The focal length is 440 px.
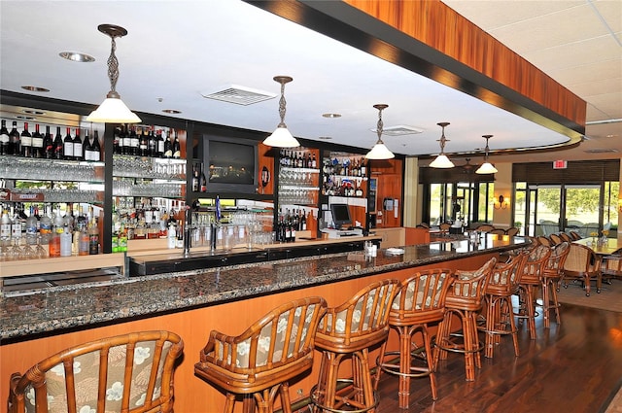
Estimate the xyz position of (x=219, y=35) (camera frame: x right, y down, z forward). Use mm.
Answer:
(-520, -969, 2473)

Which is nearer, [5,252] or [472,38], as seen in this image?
[472,38]

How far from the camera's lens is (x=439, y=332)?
3.88m

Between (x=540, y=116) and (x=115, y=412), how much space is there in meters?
4.33

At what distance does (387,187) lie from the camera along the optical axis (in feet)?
29.7

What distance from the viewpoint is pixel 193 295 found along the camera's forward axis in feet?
7.18

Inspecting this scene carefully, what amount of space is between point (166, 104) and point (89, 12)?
222 cm

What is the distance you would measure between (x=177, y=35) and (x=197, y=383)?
1980 mm

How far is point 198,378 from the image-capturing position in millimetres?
2479

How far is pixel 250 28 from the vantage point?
237 centimetres

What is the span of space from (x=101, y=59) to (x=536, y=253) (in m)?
4.78

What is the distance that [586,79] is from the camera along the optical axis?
13.6 ft

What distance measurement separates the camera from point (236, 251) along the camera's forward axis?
543cm

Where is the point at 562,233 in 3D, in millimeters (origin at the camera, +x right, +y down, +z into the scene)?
(6092, 660, 10586)

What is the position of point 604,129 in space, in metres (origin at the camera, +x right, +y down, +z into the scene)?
(4.39, -1.15, 6.52)

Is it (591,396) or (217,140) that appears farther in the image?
(217,140)

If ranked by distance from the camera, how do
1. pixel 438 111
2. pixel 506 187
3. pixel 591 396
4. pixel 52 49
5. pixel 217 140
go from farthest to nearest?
pixel 506 187 → pixel 217 140 → pixel 438 111 → pixel 591 396 → pixel 52 49

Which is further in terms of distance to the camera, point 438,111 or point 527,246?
point 527,246

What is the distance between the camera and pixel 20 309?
1.87 m

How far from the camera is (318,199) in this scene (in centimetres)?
710

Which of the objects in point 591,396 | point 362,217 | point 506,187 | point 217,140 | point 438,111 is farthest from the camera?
point 506,187

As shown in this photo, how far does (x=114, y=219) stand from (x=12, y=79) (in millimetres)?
1804

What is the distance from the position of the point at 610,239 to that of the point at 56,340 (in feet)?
38.9
